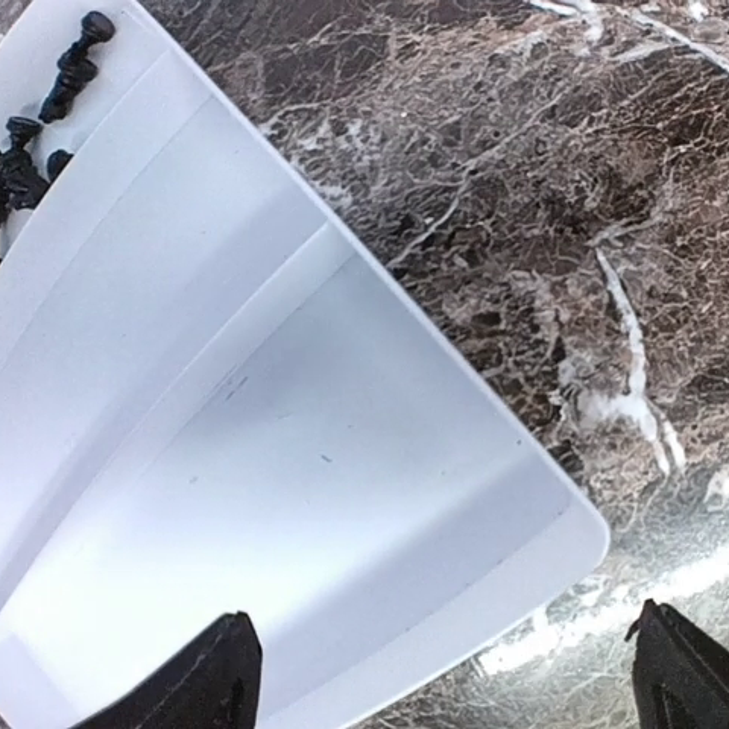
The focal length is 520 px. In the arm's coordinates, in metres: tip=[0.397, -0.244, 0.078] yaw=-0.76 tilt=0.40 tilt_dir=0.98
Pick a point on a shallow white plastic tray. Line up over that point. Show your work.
Shallow white plastic tray: at (268, 457)
Where the gripper would land: (461, 540)
Gap right in the picture ≈ -0.061 m
Gap up in the picture ≈ 0.025 m
Picture right, in the arm's axes = (cos(yaw), sin(yaw)) = (cos(-0.76), sin(-0.76)) = (0.725, -0.689)
Picture up, in the arm's axes = (-sin(yaw), cos(yaw)) = (0.689, 0.725)
Move = gap right × picture right + gap up × picture up = -0.061 × (0.725, -0.689) + 0.025 × (0.689, 0.725) = (-0.027, 0.060) m
Target = tip + move = (0.397, -0.244) + (-0.027, 0.060) = (0.370, -0.184) m
Distance to move = √((-0.027)² + 0.060²) = 0.066 m
Already lined up (within 0.02 m)? 0.066 ≥ 0.02, so no
